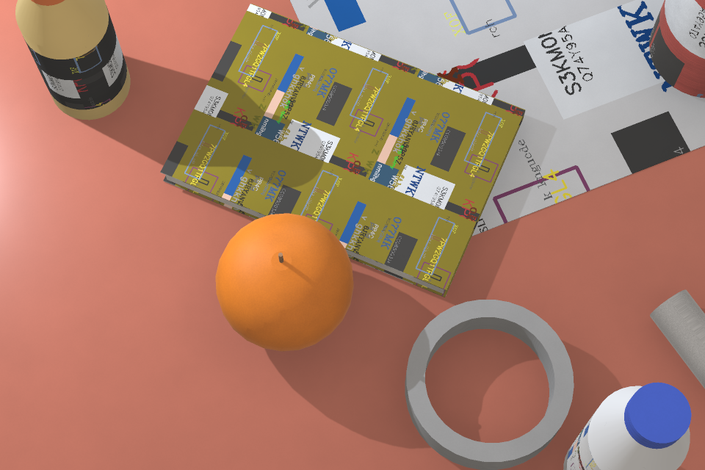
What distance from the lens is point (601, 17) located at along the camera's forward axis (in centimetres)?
89.3

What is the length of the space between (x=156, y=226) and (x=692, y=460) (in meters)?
0.357

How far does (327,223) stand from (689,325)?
0.227m

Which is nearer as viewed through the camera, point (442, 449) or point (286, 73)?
point (442, 449)

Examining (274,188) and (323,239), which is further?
(274,188)

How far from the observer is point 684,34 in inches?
32.05

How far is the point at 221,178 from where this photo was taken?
32.91 inches

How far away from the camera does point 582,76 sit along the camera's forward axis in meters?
0.877

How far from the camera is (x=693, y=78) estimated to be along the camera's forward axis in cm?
84.6

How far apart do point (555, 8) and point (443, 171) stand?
0.149 meters

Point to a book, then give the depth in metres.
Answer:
[346,146], 0.844 metres

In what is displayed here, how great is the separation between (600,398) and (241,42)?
32.3 cm

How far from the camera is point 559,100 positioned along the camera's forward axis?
2.857 ft

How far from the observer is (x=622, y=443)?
665 millimetres

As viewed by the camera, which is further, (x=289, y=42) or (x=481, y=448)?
(x=289, y=42)

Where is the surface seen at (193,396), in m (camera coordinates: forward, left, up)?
(0.802, 0.096, -0.097)

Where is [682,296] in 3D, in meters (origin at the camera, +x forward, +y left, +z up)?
(0.797, -0.197, -0.037)

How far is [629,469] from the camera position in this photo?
67.3 centimetres
